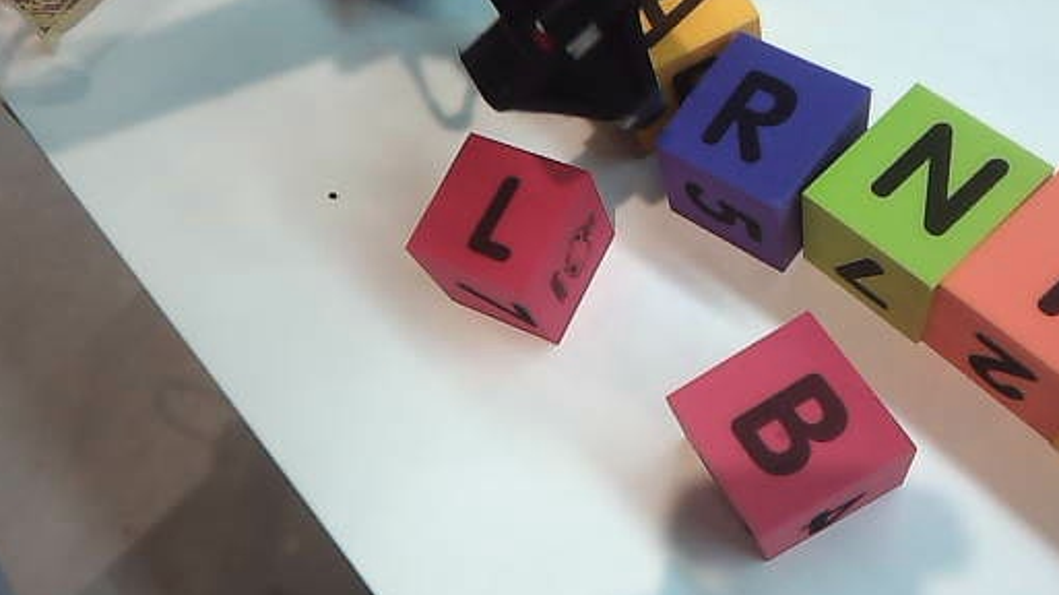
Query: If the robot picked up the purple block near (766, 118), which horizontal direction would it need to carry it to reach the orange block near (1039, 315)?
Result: right
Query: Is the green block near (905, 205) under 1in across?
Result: no
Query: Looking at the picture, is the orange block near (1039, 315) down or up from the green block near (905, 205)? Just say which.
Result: down
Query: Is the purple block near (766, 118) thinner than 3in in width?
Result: yes
